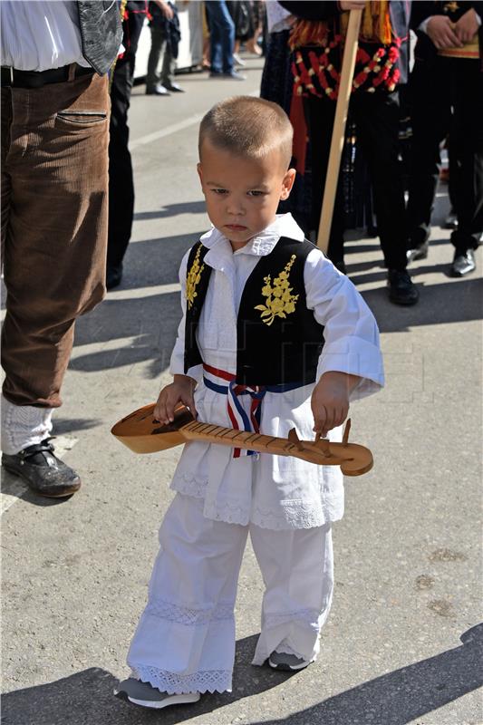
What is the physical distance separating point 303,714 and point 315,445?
68 centimetres

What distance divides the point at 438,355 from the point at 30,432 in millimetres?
1985

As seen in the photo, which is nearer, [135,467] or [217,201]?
[217,201]

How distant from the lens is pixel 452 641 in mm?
2617

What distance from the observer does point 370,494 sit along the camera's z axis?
337cm

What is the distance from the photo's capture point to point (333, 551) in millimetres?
3023

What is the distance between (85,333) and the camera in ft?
15.7

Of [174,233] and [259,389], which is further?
[174,233]

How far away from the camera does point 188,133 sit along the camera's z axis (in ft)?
32.0

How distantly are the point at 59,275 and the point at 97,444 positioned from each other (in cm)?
81

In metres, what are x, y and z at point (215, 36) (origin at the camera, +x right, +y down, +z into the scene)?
(-0.38, -4.69, 14.59)

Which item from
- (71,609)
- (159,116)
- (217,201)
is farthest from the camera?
(159,116)

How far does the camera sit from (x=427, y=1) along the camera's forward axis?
17.1 ft

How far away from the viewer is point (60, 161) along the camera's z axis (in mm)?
3045

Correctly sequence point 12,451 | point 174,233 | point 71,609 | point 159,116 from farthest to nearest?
point 159,116 > point 174,233 > point 12,451 > point 71,609

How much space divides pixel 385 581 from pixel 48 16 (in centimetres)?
185

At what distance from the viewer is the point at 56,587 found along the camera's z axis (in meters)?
2.85

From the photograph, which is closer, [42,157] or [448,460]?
[42,157]

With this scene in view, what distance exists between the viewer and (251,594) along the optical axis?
282 centimetres

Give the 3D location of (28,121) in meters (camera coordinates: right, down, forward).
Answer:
(-0.62, -0.70, 2.95)

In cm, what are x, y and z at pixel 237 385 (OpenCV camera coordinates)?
(-1, 5, 235)

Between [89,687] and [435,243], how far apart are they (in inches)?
169

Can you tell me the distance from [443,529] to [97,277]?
4.44 feet
